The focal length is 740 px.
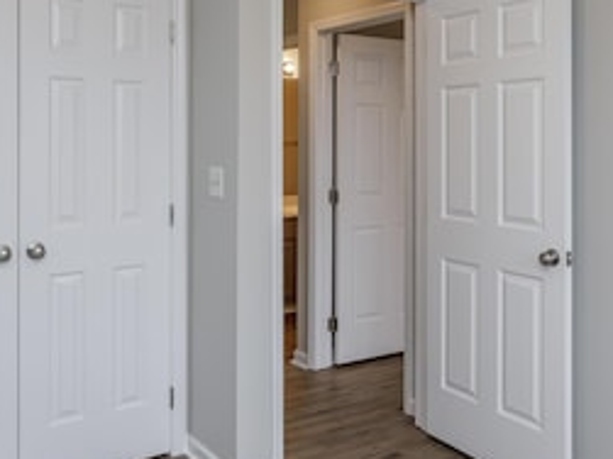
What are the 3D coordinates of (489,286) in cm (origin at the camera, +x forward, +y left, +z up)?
(301, -76, -22)

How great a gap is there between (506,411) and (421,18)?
5.70 feet

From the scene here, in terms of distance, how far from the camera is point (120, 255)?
3083 mm

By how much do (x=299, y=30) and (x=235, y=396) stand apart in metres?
2.49

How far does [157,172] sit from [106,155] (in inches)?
9.0

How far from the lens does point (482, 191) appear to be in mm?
2972

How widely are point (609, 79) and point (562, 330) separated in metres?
0.95

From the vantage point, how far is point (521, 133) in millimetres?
2758

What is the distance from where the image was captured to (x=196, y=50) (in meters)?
3.08

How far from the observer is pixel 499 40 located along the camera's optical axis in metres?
2.81

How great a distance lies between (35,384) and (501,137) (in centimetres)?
203

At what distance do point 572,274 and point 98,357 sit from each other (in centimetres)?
190

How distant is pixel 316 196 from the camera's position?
435cm

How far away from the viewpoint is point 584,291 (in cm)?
282

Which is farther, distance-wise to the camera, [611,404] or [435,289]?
[435,289]

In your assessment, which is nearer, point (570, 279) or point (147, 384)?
point (570, 279)

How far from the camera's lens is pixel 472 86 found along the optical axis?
2.97 metres

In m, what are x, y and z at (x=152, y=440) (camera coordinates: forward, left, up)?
(3.25, 0.63, -0.86)

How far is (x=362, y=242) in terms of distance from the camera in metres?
4.50

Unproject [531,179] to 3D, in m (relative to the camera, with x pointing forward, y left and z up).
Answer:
(2.75, -0.86, 0.20)
